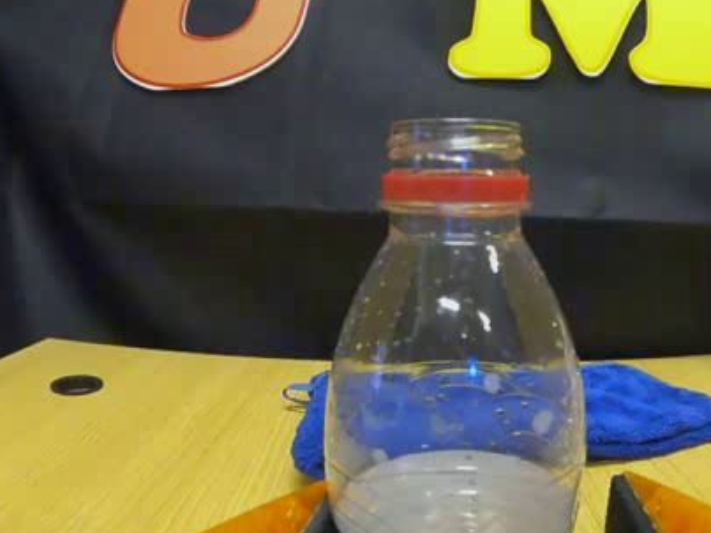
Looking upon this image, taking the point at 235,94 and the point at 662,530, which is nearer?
the point at 662,530

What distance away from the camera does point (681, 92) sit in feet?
1.593

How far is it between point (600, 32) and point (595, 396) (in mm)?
418

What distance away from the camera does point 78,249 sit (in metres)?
0.622

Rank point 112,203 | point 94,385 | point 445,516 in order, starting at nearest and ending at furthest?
1. point 445,516
2. point 94,385
3. point 112,203

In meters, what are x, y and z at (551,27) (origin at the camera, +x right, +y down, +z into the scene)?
(0.194, -0.288, 0.512)

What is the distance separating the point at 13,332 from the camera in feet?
2.119

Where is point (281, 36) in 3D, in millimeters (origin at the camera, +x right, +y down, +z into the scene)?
(-94, -284, 570)

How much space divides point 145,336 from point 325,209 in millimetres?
280

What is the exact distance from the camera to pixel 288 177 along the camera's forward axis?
569 millimetres

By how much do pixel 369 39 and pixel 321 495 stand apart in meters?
0.536

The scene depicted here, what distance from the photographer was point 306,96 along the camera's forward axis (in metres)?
0.565

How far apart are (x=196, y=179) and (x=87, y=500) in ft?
1.294

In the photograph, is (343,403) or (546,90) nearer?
(343,403)

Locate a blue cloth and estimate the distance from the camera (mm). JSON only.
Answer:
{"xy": [660, 415], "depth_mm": 349}

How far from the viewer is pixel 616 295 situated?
53.8 centimetres

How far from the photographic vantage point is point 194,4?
584 mm

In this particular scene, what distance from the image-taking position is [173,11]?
1.921 feet

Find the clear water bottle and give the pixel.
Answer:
[454, 459]
